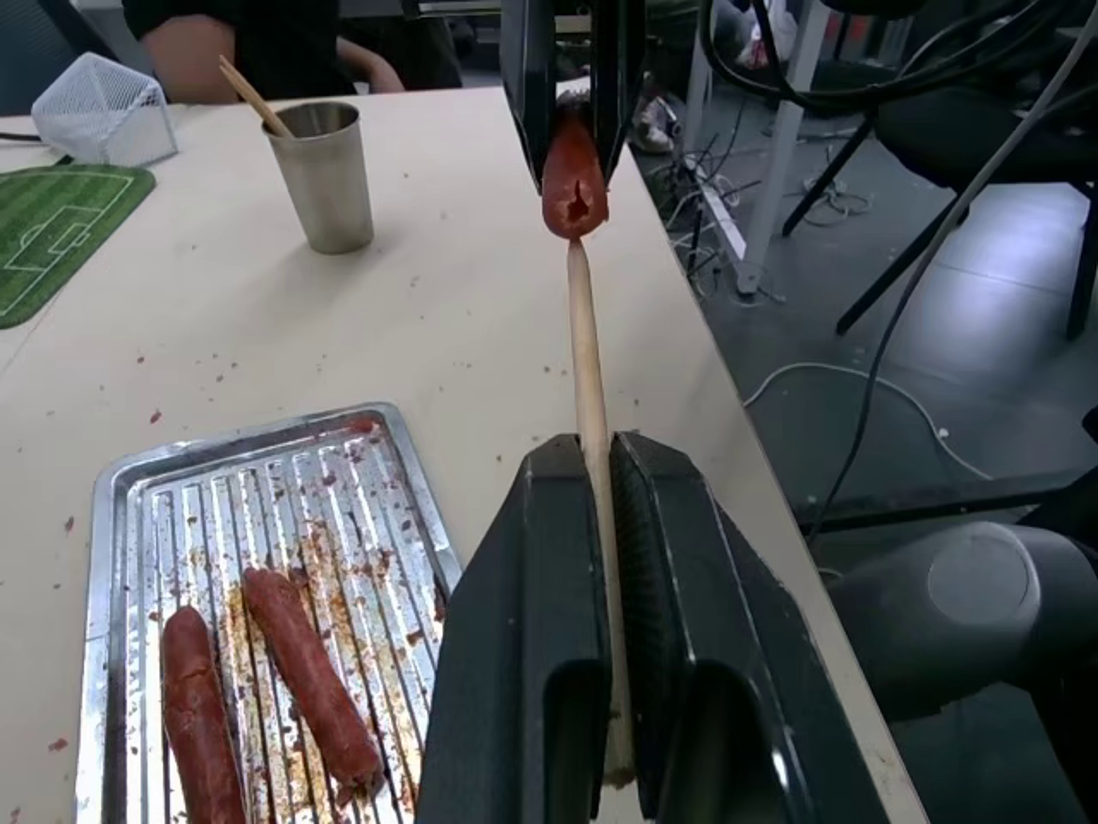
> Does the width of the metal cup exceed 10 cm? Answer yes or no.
no
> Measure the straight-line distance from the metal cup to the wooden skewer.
39.5 cm
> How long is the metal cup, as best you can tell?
10.1 cm
